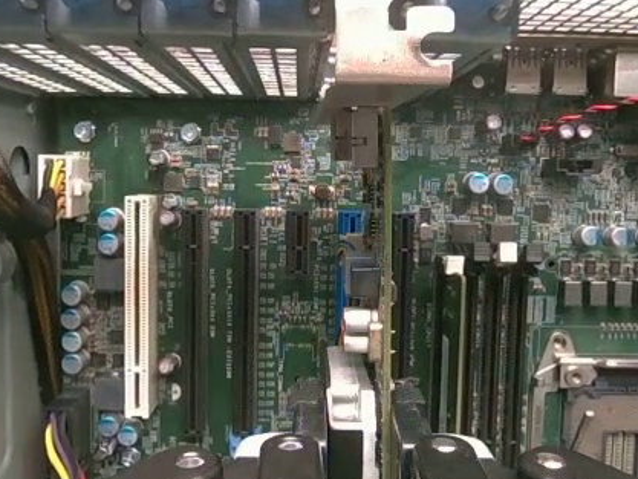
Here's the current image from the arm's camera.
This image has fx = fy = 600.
The range from the camera to the CPU socket at (621, 406) is 0.250 m.
Straight-line distance, the green motherboard at (231, 164) to the CPU socket at (621, 406): 0.188 m.
Along the camera's viewing axis, the green motherboard at (231, 164) is 0.239 m out.
